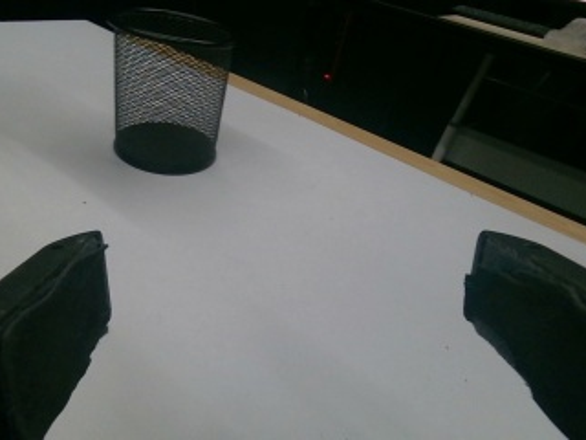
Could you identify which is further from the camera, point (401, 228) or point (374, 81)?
point (374, 81)

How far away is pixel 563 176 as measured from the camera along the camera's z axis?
5.058 feet

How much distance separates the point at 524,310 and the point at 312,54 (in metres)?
1.939

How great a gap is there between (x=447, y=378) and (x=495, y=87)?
158.8cm

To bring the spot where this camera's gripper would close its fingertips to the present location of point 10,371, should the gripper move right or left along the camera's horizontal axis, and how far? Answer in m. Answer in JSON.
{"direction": "left", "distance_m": 0.038}

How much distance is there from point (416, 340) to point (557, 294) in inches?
6.45

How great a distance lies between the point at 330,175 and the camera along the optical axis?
1.187ft

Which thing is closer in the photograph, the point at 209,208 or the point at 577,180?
the point at 209,208

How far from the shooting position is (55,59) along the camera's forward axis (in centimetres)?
42.5

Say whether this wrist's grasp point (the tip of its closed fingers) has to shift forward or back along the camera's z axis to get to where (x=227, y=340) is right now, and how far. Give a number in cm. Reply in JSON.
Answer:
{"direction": "forward", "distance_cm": 7.9}

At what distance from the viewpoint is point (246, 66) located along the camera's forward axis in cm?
166.2

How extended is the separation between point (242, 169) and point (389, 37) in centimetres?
157.5

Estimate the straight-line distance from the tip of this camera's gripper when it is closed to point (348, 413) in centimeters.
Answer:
10.7

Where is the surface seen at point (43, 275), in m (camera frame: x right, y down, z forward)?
(-0.043, 0.010, 0.065)

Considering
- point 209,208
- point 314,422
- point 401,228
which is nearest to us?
point 314,422

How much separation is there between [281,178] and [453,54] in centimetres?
144.8

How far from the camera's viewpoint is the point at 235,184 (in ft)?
1.010

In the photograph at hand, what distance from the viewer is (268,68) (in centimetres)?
163.8

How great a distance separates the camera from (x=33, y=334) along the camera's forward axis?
0.192 ft

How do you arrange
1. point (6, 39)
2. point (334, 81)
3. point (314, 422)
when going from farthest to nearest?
point (334, 81), point (6, 39), point (314, 422)

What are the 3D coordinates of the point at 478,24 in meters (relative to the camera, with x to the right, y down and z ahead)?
(0.528, -0.559, 1.190)

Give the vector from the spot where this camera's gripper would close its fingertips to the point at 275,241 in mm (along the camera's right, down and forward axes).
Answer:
(-10, 7, 151)

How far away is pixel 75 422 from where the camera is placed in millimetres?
142

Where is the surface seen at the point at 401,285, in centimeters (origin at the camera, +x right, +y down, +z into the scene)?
(6.9, 4.1, 26.2)

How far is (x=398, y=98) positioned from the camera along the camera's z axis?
164.8 cm

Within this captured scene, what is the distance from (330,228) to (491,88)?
1.515 m
